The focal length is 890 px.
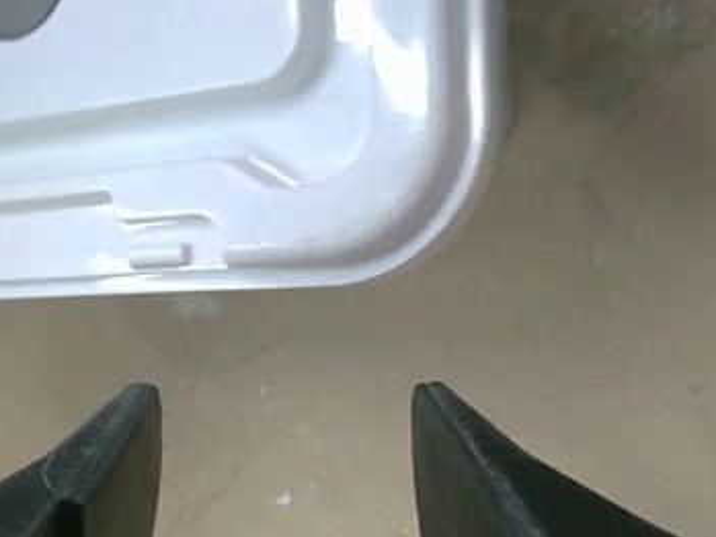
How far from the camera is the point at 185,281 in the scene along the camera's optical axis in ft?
0.62

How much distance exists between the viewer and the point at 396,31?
172 millimetres

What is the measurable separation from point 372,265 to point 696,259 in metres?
0.16

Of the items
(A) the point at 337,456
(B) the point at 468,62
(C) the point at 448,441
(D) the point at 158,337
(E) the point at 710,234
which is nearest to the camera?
(C) the point at 448,441

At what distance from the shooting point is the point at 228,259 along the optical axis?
0.606ft

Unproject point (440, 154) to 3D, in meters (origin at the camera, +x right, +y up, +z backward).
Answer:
(0.015, 0.021, -0.172)

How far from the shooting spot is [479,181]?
176mm

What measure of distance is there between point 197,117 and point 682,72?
18.1 centimetres

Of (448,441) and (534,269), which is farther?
(534,269)

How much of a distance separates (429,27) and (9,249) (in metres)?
0.11

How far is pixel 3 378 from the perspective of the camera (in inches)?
15.88

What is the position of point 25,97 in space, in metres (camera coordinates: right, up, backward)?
(-0.078, 0.040, -0.206)

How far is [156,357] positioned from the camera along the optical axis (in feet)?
1.22

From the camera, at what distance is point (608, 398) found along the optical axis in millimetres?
305

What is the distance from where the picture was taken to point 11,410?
40.1cm

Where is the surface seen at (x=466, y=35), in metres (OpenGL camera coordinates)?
(0.020, 0.044, -0.174)

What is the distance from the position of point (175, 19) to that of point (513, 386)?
0.604 ft

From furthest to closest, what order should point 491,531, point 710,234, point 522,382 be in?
point 522,382 > point 710,234 > point 491,531

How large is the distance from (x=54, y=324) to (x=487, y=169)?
274mm

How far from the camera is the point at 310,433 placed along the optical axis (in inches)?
13.58

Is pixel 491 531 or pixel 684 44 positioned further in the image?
pixel 684 44

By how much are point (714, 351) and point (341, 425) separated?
0.440ft

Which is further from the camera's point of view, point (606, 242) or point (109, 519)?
point (606, 242)
